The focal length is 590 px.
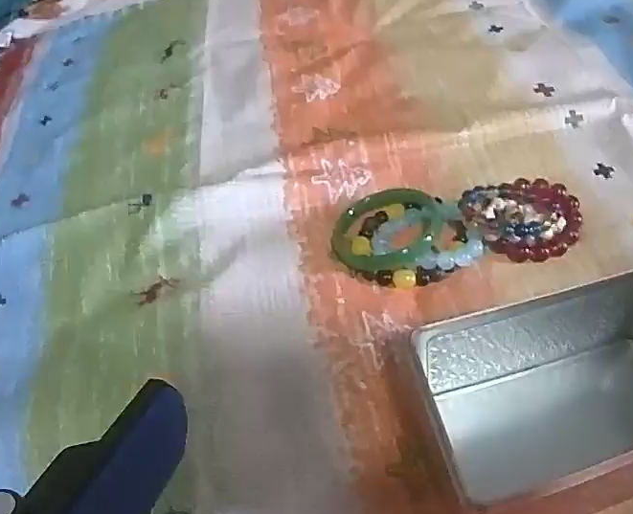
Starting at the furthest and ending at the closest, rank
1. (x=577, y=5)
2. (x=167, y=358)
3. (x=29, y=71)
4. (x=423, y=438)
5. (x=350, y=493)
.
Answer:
(x=29, y=71)
(x=577, y=5)
(x=167, y=358)
(x=423, y=438)
(x=350, y=493)

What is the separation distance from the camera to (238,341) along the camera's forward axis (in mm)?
336

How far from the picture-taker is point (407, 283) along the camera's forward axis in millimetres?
355

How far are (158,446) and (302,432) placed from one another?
0.195 metres

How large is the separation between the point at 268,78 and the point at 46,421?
0.347 meters

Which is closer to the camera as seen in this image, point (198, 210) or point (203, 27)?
point (198, 210)

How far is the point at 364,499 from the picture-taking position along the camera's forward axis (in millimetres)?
262

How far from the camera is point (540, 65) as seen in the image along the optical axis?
0.478 m

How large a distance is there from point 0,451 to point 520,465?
0.963 ft

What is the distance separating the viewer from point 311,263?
373 mm

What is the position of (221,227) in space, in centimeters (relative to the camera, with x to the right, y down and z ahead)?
(-6.5, -2.0, 39.7)

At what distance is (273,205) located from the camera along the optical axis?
1.328 feet

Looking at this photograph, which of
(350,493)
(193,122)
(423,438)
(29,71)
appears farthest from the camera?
(29,71)

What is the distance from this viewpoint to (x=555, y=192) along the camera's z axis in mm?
378

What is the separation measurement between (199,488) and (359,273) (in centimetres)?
16.4

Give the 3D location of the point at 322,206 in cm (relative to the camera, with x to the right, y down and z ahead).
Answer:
(0.4, -3.5, 40.4)

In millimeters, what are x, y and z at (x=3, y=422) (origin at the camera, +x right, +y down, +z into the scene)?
(-197, 102, 318)

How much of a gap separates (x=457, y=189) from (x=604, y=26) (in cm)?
27.8

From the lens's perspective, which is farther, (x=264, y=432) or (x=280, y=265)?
(x=280, y=265)

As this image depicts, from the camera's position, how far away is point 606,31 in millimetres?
496

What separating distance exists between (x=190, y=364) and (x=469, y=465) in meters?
0.163

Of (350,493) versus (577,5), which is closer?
(350,493)

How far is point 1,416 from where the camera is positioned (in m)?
0.322
